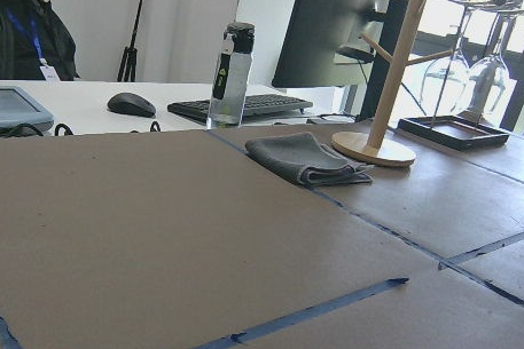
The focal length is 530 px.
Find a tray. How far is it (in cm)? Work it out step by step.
Position in the image: (454, 133)
Opposite edges: (407, 118), (497, 145)
Apparent size = sqrt((497 - 407)**2 + (145 - 118)**2) = 94 px
Real size ~ 17.7 cm
Distance from the camera = focal length * real size / apparent size = 530 * 17.7 / 94 = 99.8 cm
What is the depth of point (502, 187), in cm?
78.2
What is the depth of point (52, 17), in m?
1.824
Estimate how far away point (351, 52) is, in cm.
115.5
